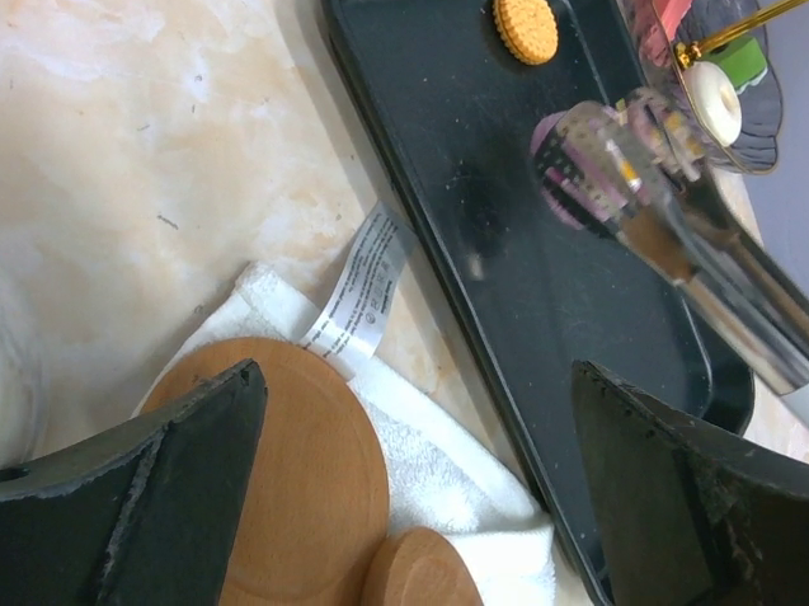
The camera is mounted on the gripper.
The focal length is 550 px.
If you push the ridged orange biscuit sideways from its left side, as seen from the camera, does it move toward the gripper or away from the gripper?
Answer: away from the gripper
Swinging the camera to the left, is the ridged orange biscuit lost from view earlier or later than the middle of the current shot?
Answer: earlier
